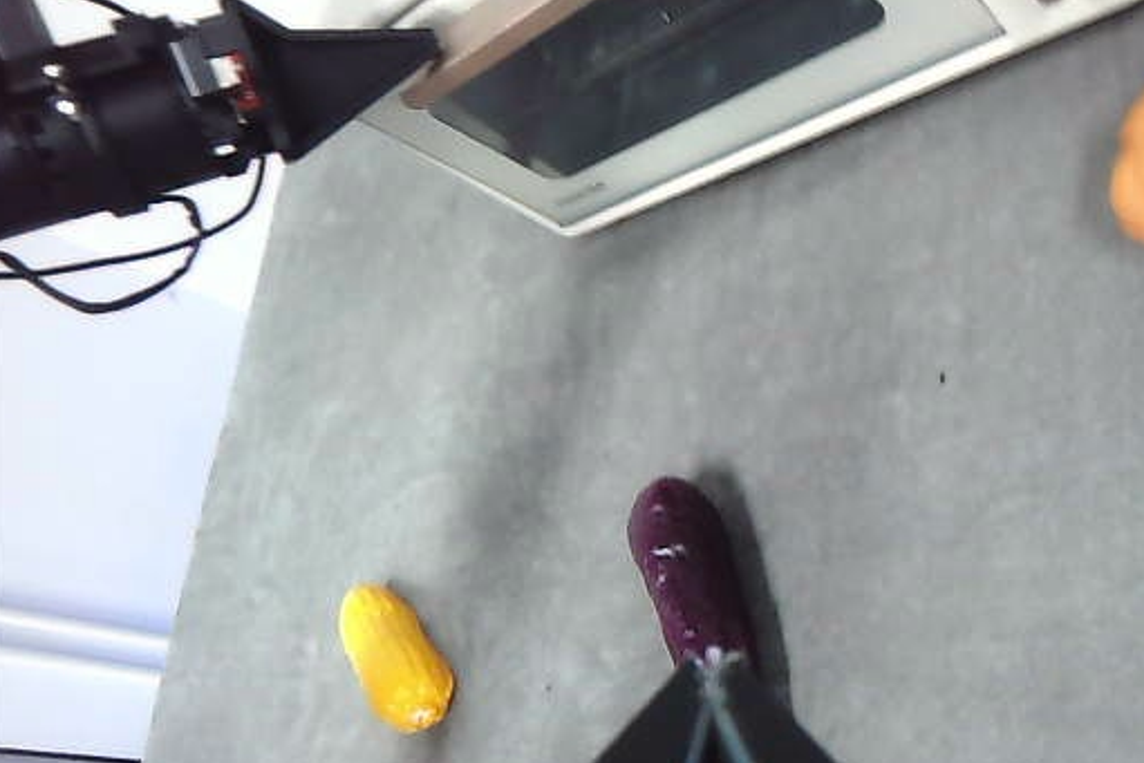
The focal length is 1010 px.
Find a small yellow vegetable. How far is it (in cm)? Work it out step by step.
Position in the image: (406, 679)
Endpoints: (356, 675), (428, 639)
Size in the image = sqrt((428 - 356)^2 + (675 - 639)^2) = 80 px
Actual size ≈ 4.7 cm
Depth = focal length * actual size / size in the image = 1010 * 4.7 / 80 = 59.3 cm
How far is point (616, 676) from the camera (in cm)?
53.1
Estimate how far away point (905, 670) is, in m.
0.421
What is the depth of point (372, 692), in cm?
60.3
